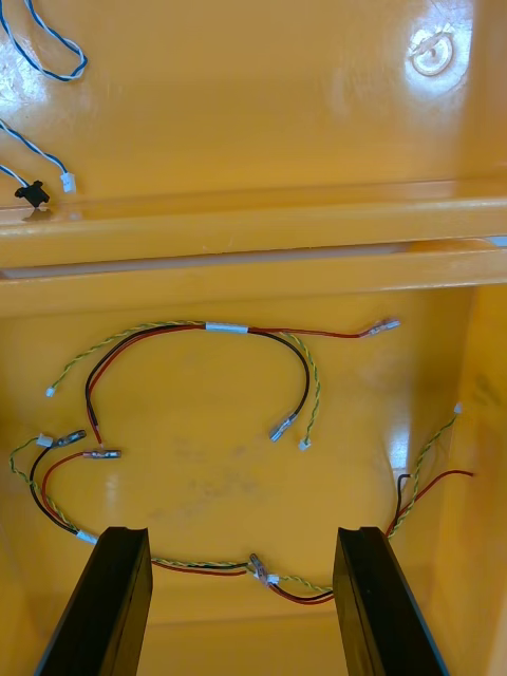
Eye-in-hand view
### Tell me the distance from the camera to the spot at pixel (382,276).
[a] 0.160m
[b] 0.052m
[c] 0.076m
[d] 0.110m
a

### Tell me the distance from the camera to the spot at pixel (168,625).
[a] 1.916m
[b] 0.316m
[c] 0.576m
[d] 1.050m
b

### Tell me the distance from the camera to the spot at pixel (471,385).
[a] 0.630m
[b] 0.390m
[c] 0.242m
c

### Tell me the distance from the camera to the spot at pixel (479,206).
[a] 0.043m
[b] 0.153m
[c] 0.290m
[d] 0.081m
b

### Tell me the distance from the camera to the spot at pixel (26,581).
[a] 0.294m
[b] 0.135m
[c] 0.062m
a

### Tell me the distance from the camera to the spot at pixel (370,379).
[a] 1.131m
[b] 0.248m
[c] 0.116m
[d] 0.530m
b

